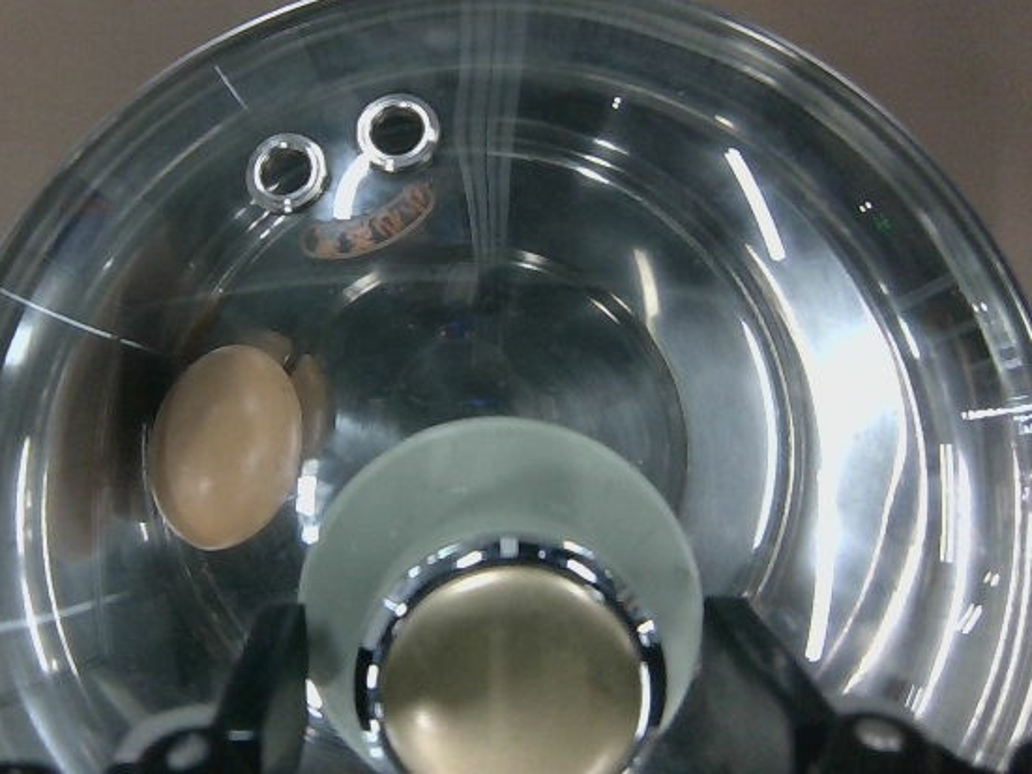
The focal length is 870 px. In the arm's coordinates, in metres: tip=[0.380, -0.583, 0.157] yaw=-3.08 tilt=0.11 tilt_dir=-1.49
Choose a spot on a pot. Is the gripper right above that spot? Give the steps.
Pot: at (489, 319)
Where the gripper would land: (500, 638)
Offset right in the image ≈ 0.005 m
Offset up in the image ≈ 0.059 m
Image right, in the arm's axes = (cos(yaw), sin(yaw)) = (cos(-3.08), sin(-3.08)) = (-0.998, -0.062)
Image up, in the arm's axes = (-sin(yaw), cos(yaw)) = (0.062, -0.998)
Move = offset right * image right + offset up * image up = 0.005 * (-0.998, -0.062) + 0.059 * (0.062, -0.998) = (-0.001, -0.059) m
Goal = tip + move = (0.380, -0.583) + (-0.001, -0.059) = (0.379, -0.642) m
Distance to move = sqrt((-0.001)^2 + (-0.059)^2) = 0.059 m
Lined up (within 0.02 m)? 0.059 >= 0.02, so no
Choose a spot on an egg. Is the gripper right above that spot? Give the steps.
Egg: at (227, 437)
Where the gripper would land: (500, 638)
Offset right in the image ≈ -0.070 m
Offset up in the image ≈ 0.028 m
Image right, in the arm's axes = (cos(yaw), sin(yaw)) = (cos(-3.08), sin(-3.08)) = (-0.998, -0.062)
Image up, in the arm's axes = (-sin(yaw), cos(yaw)) = (0.062, -0.998)
Move = offset right * image right + offset up * image up = -0.070 * (-0.998, -0.062) + 0.028 * (0.062, -0.998) = (0.072, -0.024) m
Goal = tip + move = (0.380, -0.583) + (0.072, -0.024) = (0.452, -0.607) m
Distance to move = sqrt(0.072^2 + (-0.024)^2) = 0.076 m
Lined up (within 0.02 m)? 0.076 >= 0.02, so no
